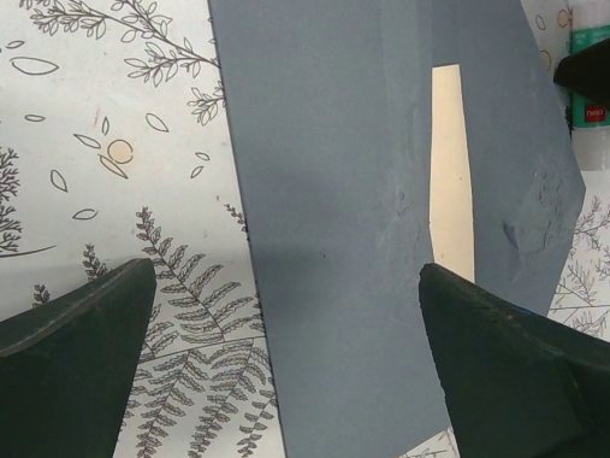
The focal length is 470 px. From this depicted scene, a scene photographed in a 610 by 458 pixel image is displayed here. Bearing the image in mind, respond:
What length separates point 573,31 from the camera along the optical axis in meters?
0.237

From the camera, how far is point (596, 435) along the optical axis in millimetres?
66

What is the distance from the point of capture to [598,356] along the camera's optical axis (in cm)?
7.8

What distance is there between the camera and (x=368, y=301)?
20.1 cm

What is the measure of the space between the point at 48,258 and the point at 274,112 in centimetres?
8.6

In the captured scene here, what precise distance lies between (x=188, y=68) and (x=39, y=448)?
110mm

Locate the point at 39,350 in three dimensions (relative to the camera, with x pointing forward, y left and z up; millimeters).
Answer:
(82, 47, -21)

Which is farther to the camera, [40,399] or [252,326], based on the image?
[252,326]

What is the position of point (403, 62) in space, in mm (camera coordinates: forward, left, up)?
(187, -39, 66)

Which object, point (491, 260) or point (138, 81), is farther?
point (491, 260)

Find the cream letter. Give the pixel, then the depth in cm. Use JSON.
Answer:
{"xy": [451, 164], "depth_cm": 21.0}

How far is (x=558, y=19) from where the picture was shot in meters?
0.230

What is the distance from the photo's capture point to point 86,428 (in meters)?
0.102

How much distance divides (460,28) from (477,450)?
0.166 m

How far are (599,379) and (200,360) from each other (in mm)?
130

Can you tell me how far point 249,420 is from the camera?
182mm

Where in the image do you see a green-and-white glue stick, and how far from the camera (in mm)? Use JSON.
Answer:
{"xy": [596, 36], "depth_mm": 227}

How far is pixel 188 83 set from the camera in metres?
0.147

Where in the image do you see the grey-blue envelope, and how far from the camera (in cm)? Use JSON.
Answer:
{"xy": [335, 164], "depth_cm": 18.0}

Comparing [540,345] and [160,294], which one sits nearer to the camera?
[540,345]
